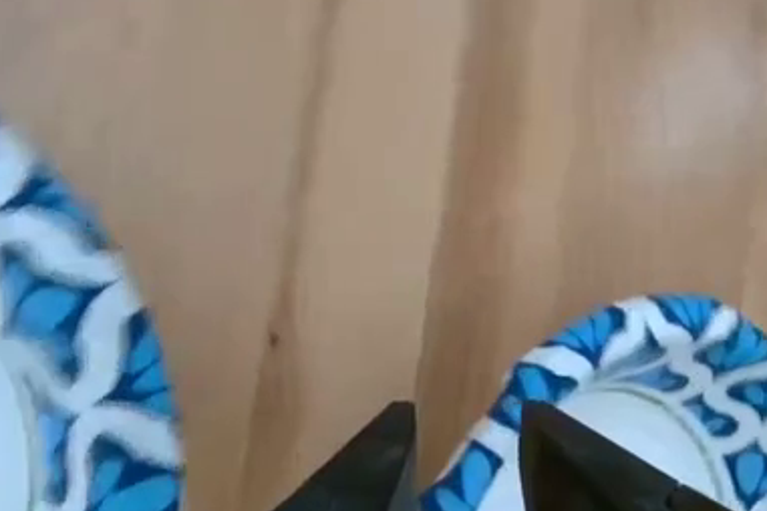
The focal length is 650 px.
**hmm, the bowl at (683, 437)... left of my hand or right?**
Right

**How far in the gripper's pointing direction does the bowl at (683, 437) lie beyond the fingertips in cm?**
10.8 cm

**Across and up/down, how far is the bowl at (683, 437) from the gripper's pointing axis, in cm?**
Right by 8.6 cm, down by 6.2 cm

